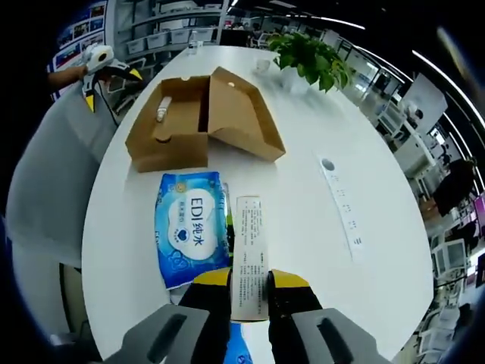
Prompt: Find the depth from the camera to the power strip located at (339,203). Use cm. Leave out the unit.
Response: 34.1

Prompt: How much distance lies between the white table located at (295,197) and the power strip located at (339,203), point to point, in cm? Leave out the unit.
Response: 12.2

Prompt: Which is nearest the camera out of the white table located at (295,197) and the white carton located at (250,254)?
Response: white carton

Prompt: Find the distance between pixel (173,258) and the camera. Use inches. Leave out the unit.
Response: 7.7

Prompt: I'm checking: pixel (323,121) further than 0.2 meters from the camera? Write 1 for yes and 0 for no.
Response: 1

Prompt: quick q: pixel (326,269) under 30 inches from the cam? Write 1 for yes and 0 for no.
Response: 1

